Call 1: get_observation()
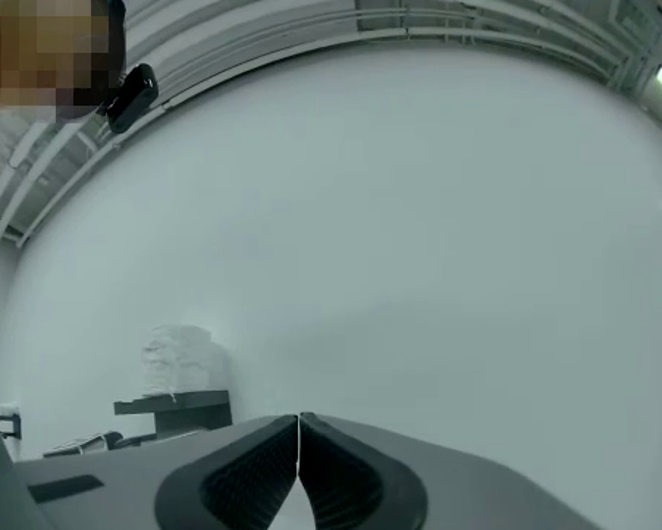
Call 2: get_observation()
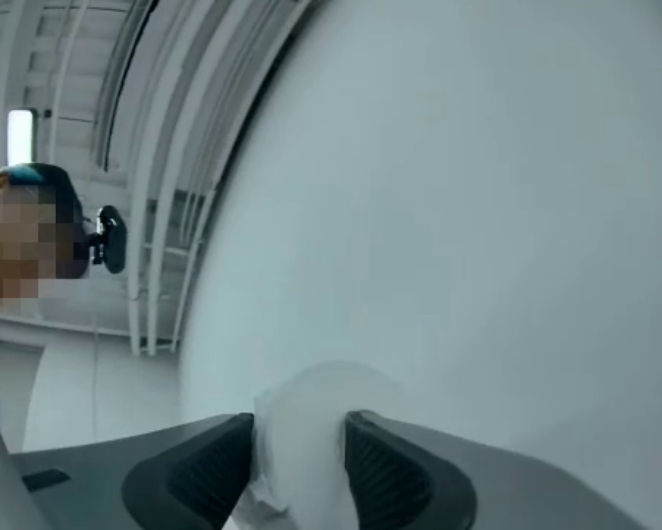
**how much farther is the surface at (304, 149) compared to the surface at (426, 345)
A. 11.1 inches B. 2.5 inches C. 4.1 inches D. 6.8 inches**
A. 11.1 inches

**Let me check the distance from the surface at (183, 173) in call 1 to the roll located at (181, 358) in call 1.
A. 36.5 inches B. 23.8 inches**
B. 23.8 inches

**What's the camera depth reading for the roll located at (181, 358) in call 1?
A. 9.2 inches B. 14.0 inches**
A. 9.2 inches

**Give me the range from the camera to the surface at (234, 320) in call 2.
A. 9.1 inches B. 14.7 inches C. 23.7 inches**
C. 23.7 inches

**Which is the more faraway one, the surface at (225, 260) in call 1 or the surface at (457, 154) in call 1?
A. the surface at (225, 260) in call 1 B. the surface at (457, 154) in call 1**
B. the surface at (457, 154) in call 1

